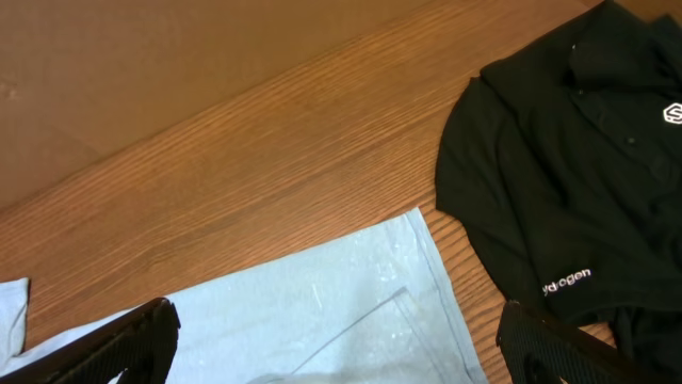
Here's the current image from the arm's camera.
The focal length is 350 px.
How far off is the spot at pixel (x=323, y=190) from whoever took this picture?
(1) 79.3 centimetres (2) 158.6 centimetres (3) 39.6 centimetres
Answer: 3
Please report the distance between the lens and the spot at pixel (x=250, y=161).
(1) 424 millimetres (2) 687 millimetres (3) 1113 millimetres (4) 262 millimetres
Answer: 1
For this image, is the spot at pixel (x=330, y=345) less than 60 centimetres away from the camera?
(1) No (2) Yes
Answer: 2
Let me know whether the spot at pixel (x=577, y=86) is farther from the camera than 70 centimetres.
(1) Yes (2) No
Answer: 2
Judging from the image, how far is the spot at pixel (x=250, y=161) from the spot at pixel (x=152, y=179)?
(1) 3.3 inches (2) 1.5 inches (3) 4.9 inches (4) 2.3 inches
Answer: 3
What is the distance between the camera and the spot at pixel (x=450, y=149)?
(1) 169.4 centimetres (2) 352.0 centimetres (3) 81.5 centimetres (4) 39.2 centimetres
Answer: 4
